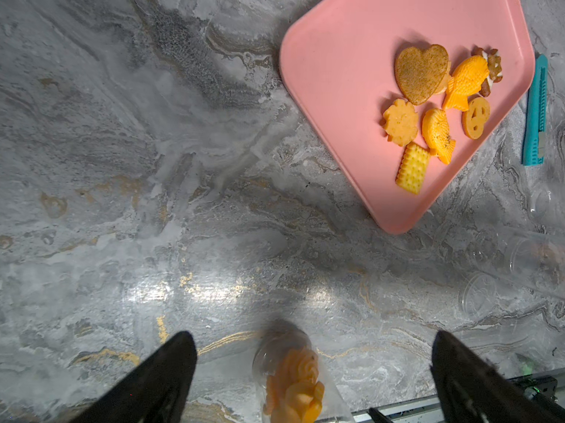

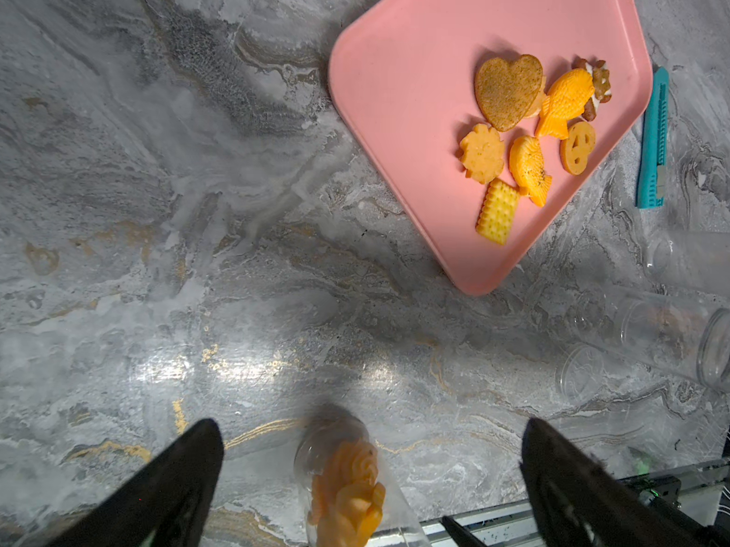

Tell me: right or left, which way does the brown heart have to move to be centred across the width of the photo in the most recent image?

left

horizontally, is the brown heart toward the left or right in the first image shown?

right

